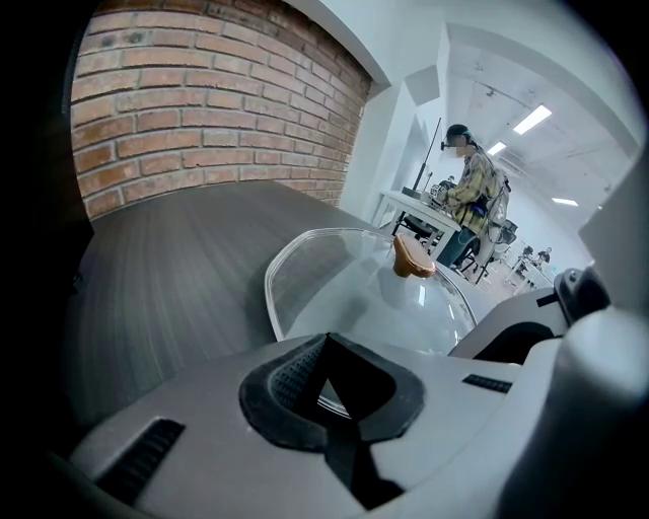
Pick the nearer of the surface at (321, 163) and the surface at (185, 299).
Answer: surface at (185, 299)
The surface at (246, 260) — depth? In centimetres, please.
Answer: 18.8
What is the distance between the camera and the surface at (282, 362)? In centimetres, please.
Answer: 6.7
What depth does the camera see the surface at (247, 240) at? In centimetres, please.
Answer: 22.1
